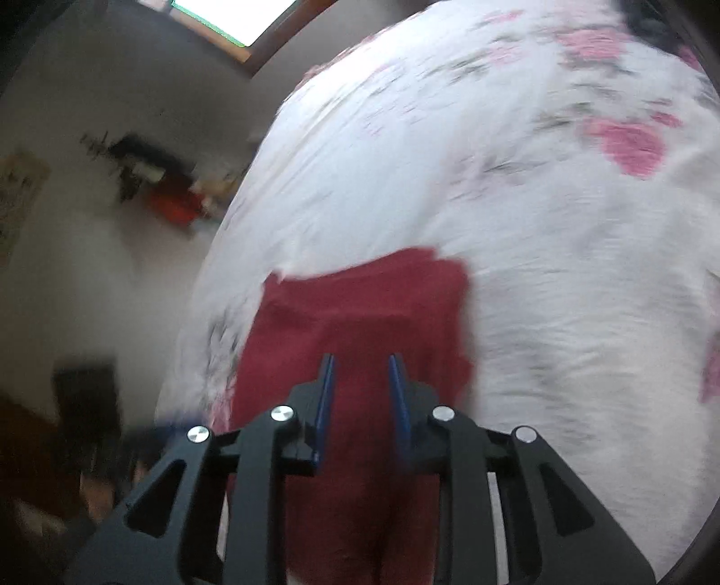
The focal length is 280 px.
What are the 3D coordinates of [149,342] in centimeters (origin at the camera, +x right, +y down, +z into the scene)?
(-178.3, 39.9, 182.2)

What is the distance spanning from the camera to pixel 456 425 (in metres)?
0.07

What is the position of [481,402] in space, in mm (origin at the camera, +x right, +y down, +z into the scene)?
(76, 67, 153)

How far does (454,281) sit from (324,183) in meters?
0.35

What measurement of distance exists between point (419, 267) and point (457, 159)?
0.483ft

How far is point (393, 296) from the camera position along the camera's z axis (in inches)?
8.39

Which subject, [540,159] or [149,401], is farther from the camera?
[149,401]

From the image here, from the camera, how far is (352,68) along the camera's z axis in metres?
0.73

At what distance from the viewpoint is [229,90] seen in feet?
5.32

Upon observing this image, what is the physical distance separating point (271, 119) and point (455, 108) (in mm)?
2199

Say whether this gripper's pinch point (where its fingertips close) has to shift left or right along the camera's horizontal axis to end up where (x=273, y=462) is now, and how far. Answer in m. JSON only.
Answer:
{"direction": "left", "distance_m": 0.023}

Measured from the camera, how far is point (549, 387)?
128mm

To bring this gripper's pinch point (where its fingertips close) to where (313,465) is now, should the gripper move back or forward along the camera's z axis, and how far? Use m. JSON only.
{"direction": "back", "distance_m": 0.064}

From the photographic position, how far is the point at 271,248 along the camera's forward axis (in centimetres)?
47.1

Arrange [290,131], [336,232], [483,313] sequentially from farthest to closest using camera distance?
[290,131] → [336,232] → [483,313]

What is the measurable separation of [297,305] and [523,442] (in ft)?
0.76

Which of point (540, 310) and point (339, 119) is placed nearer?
point (540, 310)

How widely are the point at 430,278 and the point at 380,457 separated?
132 mm

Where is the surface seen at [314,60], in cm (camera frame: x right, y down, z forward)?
(-31.2, -160.1, 136.4)

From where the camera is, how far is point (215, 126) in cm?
200.6

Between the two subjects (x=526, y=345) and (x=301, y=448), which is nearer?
(x=301, y=448)

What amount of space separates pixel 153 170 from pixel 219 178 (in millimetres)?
851

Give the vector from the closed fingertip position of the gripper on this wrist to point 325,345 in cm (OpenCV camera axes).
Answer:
(-2.7, 0.1, 7.4)

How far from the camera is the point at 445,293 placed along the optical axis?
0.19 meters

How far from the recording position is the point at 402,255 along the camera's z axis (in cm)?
23.8

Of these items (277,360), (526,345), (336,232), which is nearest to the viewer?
(526,345)

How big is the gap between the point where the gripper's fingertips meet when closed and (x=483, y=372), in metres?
0.09
